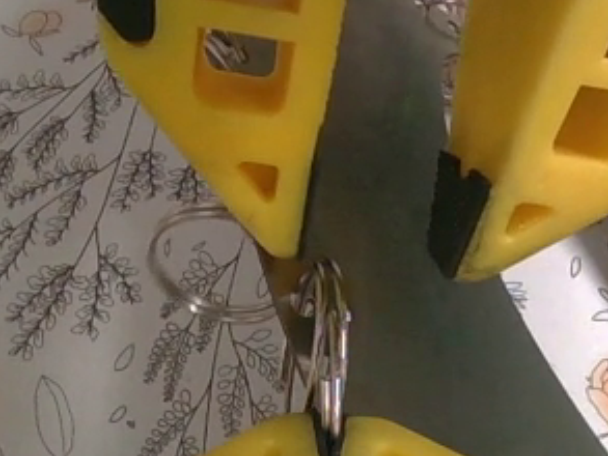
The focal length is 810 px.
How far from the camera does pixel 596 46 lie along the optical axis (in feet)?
0.282

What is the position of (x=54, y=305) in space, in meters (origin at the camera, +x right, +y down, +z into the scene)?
(-0.062, 0.019, 0.204)

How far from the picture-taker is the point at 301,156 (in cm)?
9.5

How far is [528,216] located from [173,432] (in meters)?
0.112

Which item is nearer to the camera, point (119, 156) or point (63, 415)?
point (63, 415)

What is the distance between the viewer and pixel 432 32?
8.75 inches

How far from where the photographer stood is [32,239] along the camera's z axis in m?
0.213

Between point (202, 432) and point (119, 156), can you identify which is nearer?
point (202, 432)

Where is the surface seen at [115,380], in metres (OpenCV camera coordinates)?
(-0.044, 0.035, 0.193)

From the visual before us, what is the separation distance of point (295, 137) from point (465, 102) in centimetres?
3.2

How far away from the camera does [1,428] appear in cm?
19.2

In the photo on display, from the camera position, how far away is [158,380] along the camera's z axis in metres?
0.192

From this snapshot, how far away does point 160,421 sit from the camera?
18.8 centimetres

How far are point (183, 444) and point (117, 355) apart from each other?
28 mm

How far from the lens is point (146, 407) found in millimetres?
190

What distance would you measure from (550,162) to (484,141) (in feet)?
0.034

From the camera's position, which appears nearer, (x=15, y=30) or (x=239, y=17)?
(x=239, y=17)
